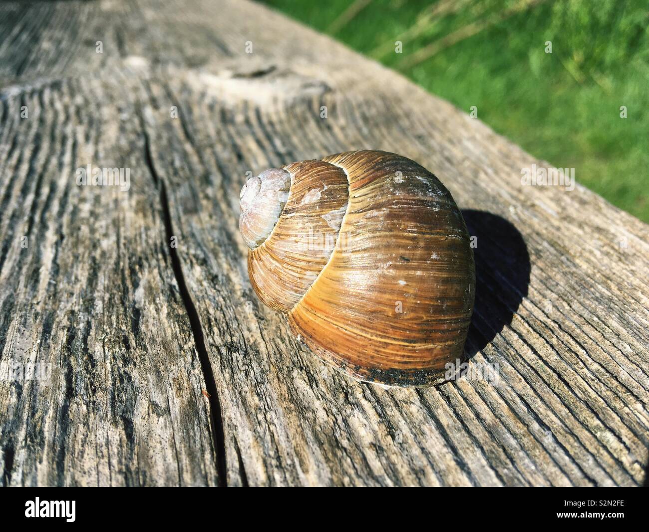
i wonder if the snail shell seen at (364, 264) is wider than 2.1 in

No

Checking: how far is the snail shell seen at (364, 264) from my camera right now? Measure in inches.

4.1 in

